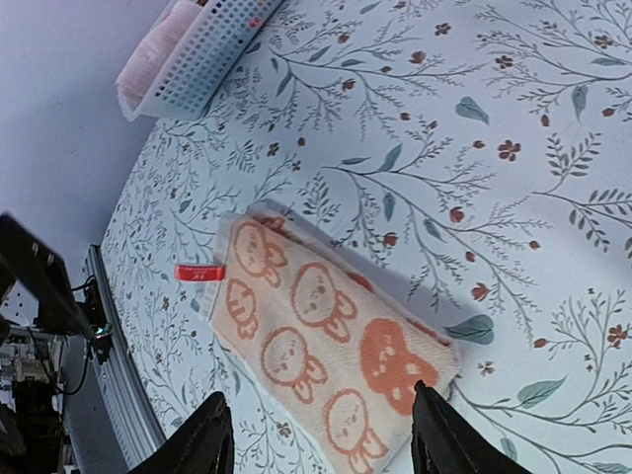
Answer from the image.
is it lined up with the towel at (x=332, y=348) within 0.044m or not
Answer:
No
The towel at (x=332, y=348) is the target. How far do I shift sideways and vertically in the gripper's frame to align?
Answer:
0.010m right; 0.092m down
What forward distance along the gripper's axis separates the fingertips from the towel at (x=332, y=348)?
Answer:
0.120m
